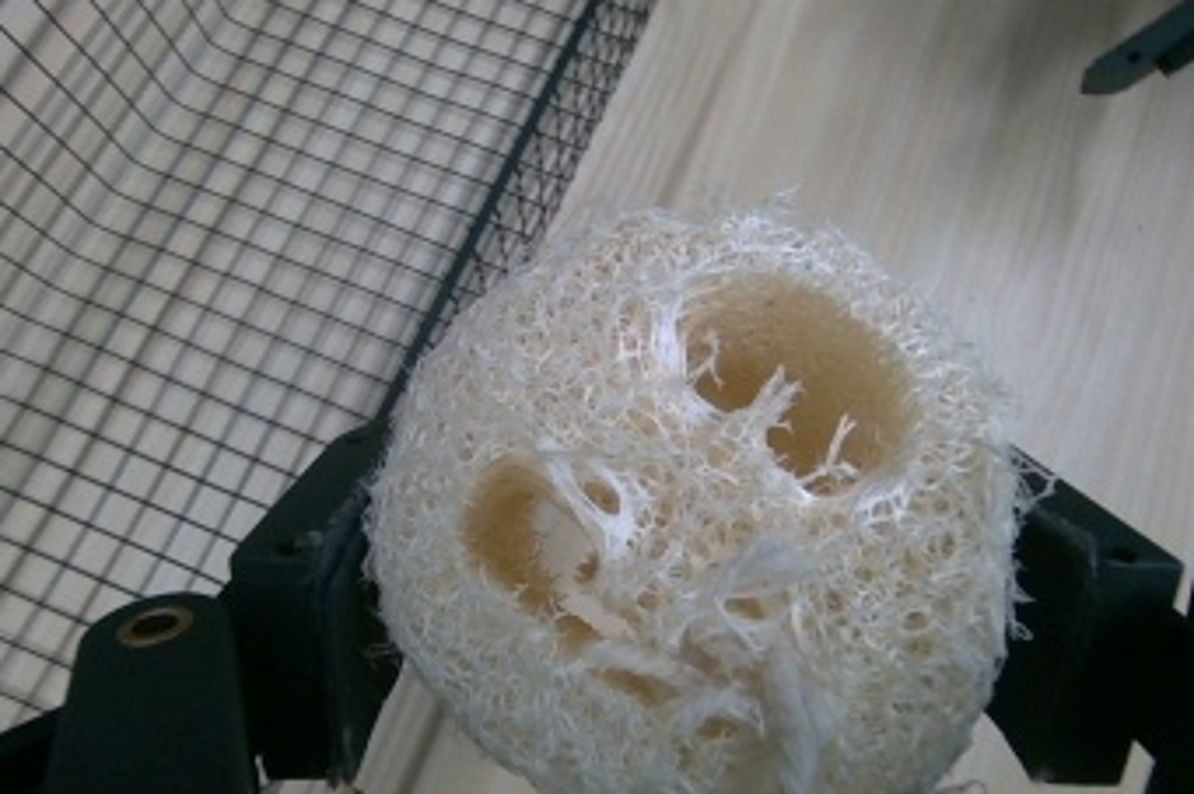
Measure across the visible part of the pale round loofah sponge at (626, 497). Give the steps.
Actual size ~ 5.7 cm
Edges: (393, 441), (1009, 591)
Size in pixels = sqrt((1009 - 393)**2 + (591 - 441)**2) = 634 px
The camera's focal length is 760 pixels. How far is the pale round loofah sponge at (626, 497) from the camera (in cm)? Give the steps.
Depth = focal length * actual size / size in pixels = 760 * 5.7 / 634 = 6.8 cm
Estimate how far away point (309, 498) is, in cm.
7.8
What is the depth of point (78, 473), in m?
0.24
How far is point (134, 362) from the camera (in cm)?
25.0
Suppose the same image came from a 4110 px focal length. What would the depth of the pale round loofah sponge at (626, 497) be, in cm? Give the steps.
Depth = focal length * actual size / size in pixels = 4110 * 5.7 / 634 = 37.0 cm
